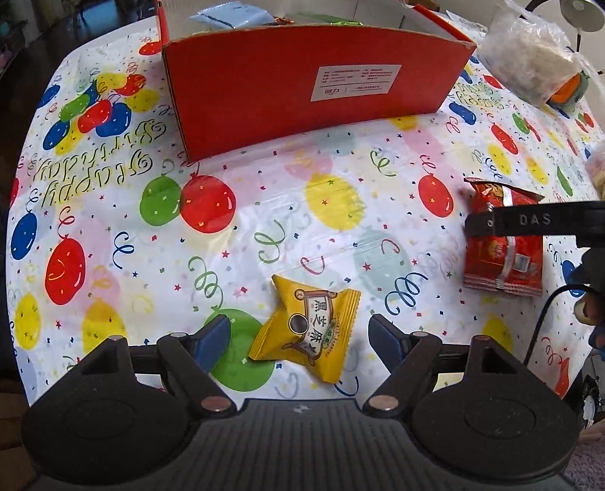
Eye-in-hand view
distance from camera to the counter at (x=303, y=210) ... 20.5 cm.
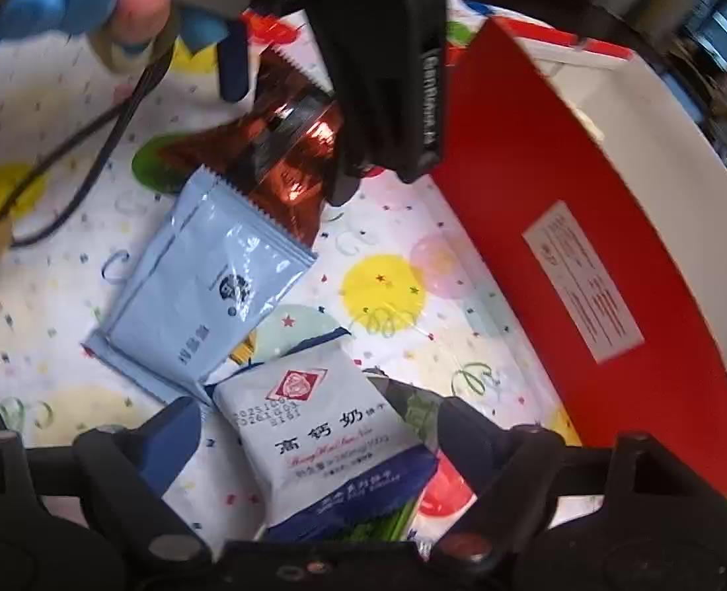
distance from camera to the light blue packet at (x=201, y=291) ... 17.6 cm.
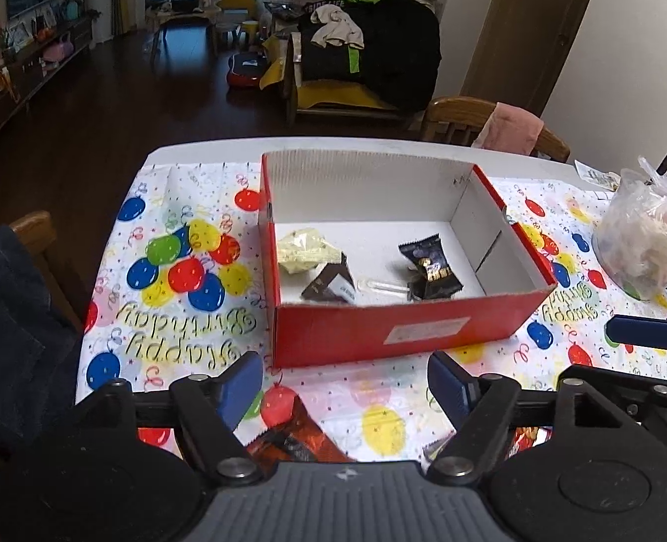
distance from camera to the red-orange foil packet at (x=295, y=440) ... 25.6 cm.
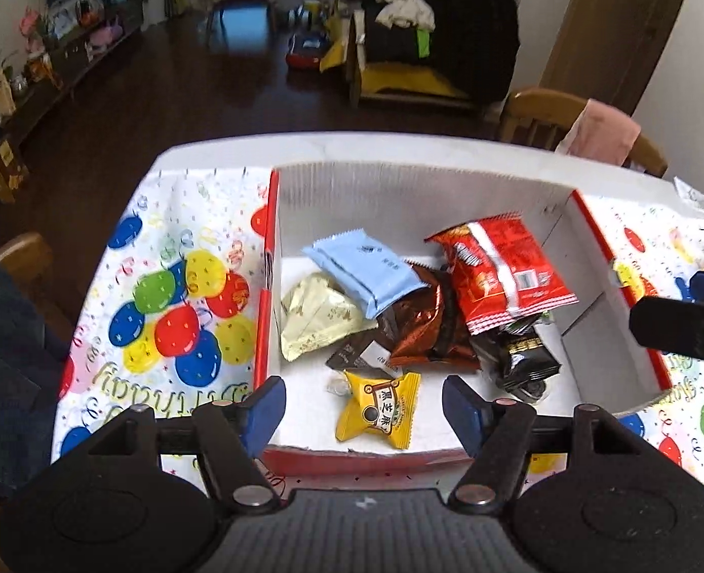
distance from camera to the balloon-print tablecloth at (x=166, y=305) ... 31.9 cm.
